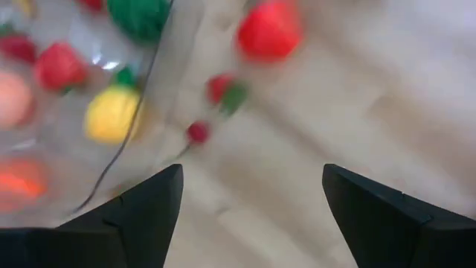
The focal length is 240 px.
Prompt: How far are the fingers' ends from the red pepper @ column 17, row 45?
Response: 31.6cm.

Prompt: distance left right from fingers to the yellow fruit @ column 111, row 109?
Response: I'd say 12.6cm to the left.

Prompt: fingertips to the yellow fruit @ column 111, row 109, forward component along the approach axis only?
Response: Roughly 12.0cm ahead of the tips.

